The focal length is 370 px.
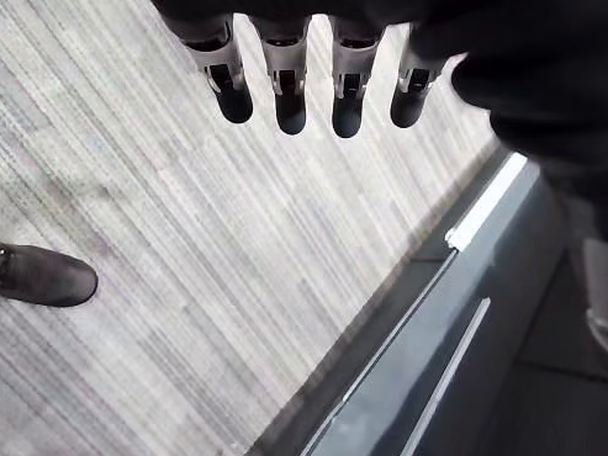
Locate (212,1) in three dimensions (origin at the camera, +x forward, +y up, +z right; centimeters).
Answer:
(8.1, 4.8, -1.9)

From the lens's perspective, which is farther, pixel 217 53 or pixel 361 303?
pixel 361 303

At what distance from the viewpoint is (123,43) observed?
0.597 meters

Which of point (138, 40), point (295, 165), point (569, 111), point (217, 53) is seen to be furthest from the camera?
point (295, 165)

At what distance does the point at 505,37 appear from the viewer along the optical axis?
5.7 cm

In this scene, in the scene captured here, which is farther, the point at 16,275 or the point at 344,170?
the point at 344,170

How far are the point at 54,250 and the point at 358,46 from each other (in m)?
0.544

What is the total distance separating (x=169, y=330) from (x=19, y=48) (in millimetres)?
444

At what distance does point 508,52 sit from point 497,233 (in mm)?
907

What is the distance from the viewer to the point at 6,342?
505mm

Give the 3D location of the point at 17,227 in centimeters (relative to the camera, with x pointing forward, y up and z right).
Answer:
(51.8, 0.1, -36.6)

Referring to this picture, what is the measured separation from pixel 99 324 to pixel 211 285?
16.3 centimetres

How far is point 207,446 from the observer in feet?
2.043

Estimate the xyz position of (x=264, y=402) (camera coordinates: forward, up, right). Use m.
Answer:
(0.676, -0.305, -0.067)

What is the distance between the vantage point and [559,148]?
0.067m

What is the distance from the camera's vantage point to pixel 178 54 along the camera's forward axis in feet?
2.087

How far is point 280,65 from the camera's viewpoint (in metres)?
0.140

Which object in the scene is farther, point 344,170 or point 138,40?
point 344,170

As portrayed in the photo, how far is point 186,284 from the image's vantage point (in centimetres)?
62.5

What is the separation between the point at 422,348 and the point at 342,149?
17.12 inches

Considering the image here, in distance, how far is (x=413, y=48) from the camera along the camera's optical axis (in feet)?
0.245

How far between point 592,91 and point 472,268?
819mm

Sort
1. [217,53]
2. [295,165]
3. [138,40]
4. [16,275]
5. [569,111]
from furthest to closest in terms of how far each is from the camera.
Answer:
[295,165] > [138,40] > [16,275] > [217,53] > [569,111]
